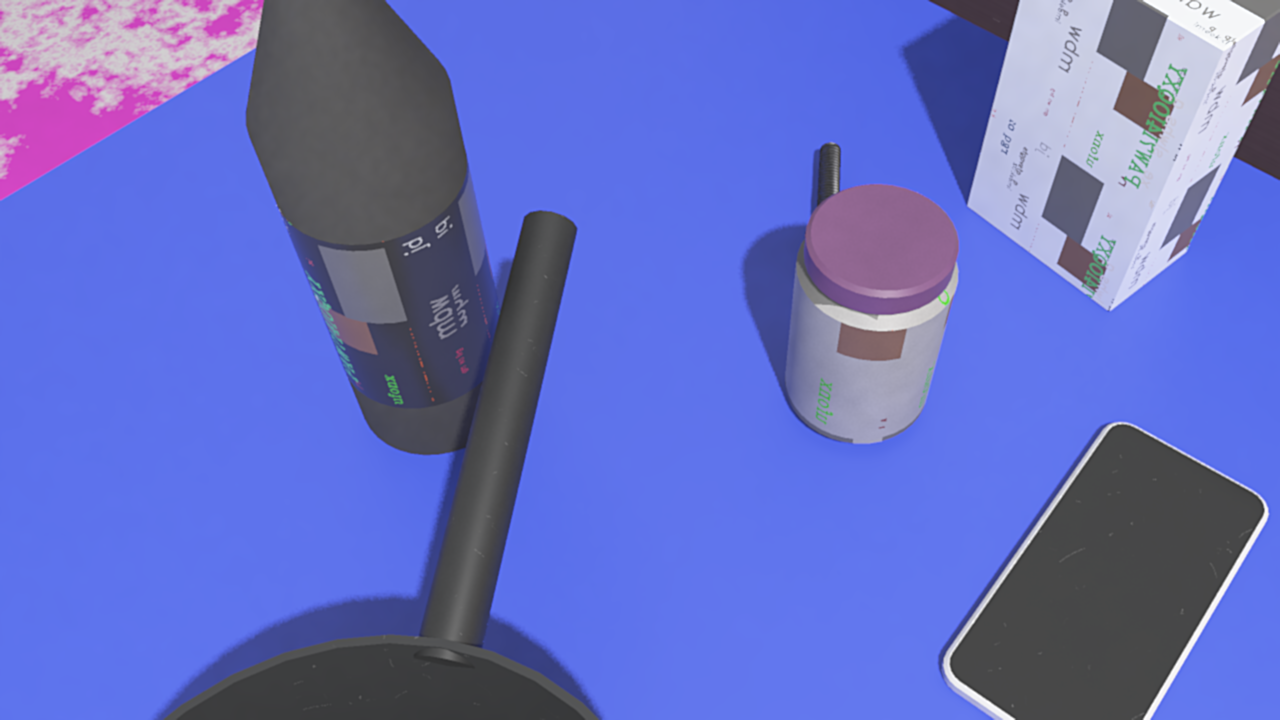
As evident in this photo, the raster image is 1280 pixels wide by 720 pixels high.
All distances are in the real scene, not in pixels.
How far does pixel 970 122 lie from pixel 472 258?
1.101ft

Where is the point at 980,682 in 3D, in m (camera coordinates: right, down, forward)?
(0.138, 0.130, 0.489)

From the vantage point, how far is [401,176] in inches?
17.03

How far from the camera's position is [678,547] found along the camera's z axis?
1.771 ft

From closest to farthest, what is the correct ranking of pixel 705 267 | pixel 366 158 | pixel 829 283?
pixel 366 158, pixel 829 283, pixel 705 267

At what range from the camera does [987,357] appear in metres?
0.594

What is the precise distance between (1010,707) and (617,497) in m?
0.190

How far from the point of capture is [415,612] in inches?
20.72

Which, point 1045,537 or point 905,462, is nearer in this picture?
point 1045,537

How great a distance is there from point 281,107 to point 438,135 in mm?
55

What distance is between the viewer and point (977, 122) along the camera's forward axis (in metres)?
0.690

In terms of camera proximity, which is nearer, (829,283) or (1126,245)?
(829,283)

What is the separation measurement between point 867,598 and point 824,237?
0.514 ft

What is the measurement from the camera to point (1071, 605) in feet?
1.664

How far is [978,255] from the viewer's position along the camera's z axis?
0.632 m

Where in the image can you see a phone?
(1107, 586)

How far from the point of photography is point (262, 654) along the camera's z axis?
1.699 feet

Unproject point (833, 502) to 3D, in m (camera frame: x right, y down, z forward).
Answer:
(0.088, 0.065, 0.550)
